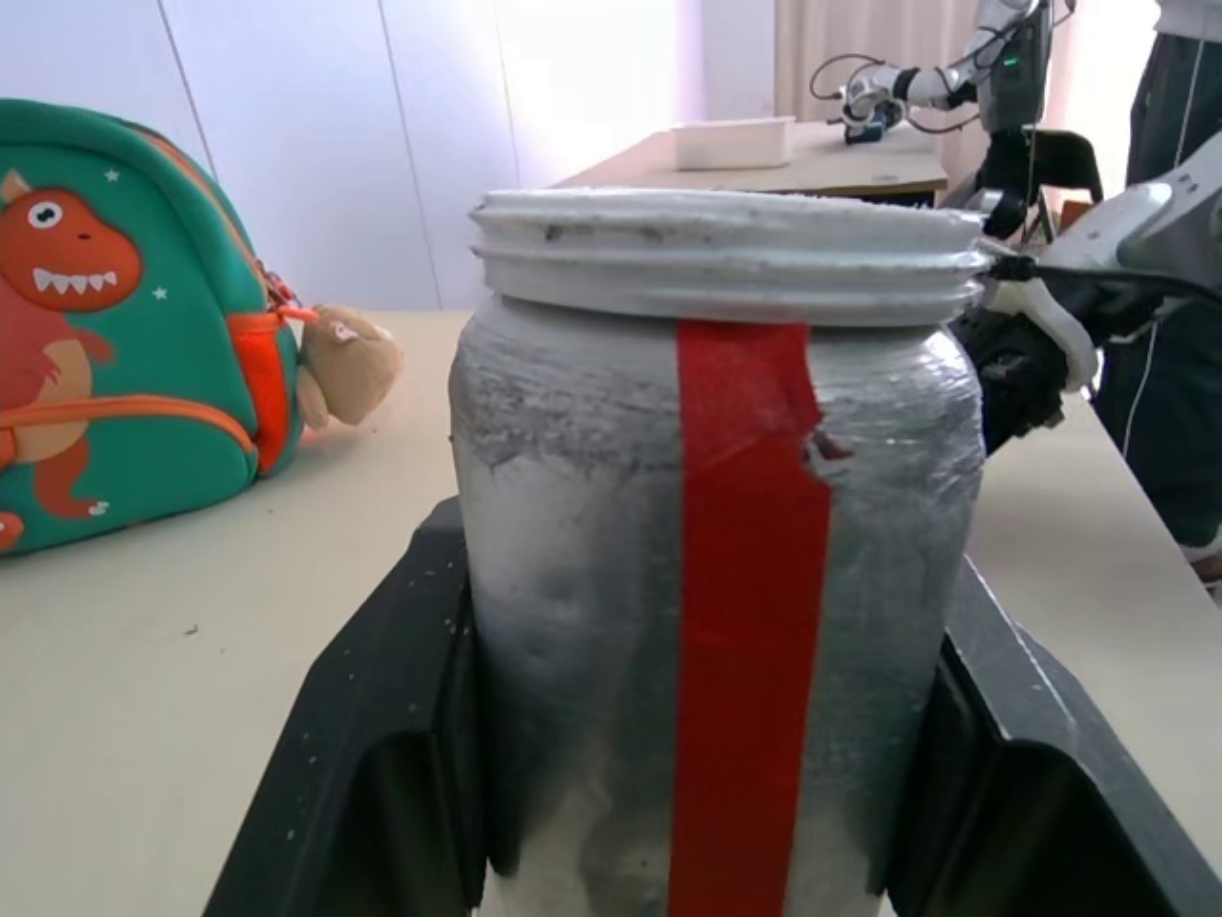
- longest side of the lid: 4.1 cm.
- the red strip camera depth: 5.6 cm.
